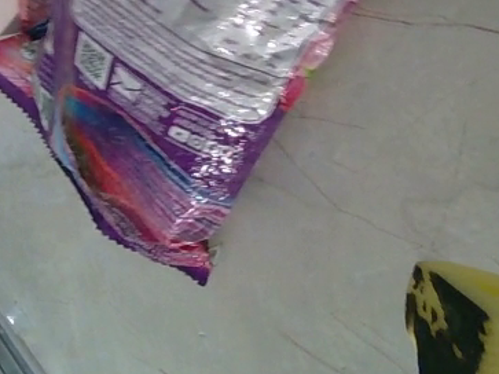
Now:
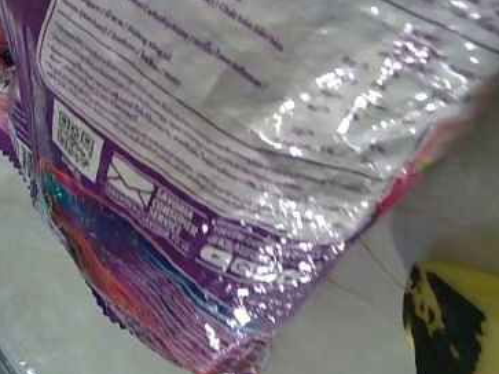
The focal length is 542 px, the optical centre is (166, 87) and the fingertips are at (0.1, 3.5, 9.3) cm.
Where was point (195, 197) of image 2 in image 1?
[167, 89]
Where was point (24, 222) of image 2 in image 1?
[30, 181]
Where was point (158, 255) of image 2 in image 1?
[141, 138]
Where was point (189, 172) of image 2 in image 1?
[164, 71]
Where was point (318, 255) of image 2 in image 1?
[244, 133]
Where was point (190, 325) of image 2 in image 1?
[161, 194]
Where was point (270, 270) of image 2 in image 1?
[214, 144]
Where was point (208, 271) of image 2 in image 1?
[174, 146]
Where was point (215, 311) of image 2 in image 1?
[178, 179]
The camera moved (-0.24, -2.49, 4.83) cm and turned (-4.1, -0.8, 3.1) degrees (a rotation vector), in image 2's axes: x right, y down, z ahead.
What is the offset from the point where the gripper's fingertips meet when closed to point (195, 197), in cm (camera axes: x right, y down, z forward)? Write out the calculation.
In image 1: (167, 89)
Lens distortion: small
With the camera's turn undone = (167, 89) rotated by (4.1, 0.8, -3.1) degrees = (174, 50)
Disparity in y = 50 - 197 = -147 px
Pixels from centre = 50 - 87 = -37 px
Depth = (focal length * move down - pixels from centre * move ahead) / disparity = (542 * (-2.49) - (-37) * 4.83) / (-147) = (-1349.58 - (-178.71)) / (-147) = -1170.87 / (-147) = 8.0 cm
Right of the camera = (x - centre x) * depth / focal length = (195 - 166) * 8.0 / 542 = 0.4 cm
Down from the camera = (y - centre y) * depth / focal length = (197 - 87) * 8.0 / 542 = 1.6 cm
From the fingertips = (right, down, depth) - fingertips = (0.4, 1.6, 8.0) - (0.1, 3.5, 9.3) = (0.3, -1.9, -1.3) cm
Between the fingers? no
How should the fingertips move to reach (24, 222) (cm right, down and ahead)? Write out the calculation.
In image 1: (30, 181)
Lens distortion: small
With the camera's turn undone = (30, 181) rotated by (4.1, 0.8, -3.1) degrees = (44, 148)
Disparity in y = 148 - 222 = -74 px
Pixels from centre = 148 - 87 = 61 px
Depth = (focal length * move down - pixels from centre * move ahead) / disparity = (542 * (-2.49) - 61 * 4.83) / (-74) = (-1349.58 - 294.63) / (-74) = -1644.21 / (-74) = 22.2 cm
Right of the camera = (x - centre x) * depth / focal length = (24 - 166) * 22.2 / 542 = -5.8 cm
Down from the camera = (y - centre y) * depth / focal length = (222 - 87) * 22.2 / 542 = 5.5 cm
From the fingertips = (right, down, depth) - fingertips = (-5.8, 5.5, 22.2) - (0.1, 3.5, 9.3) = (-5.9, 2.0, 12.9) cm
Between the fingers? no
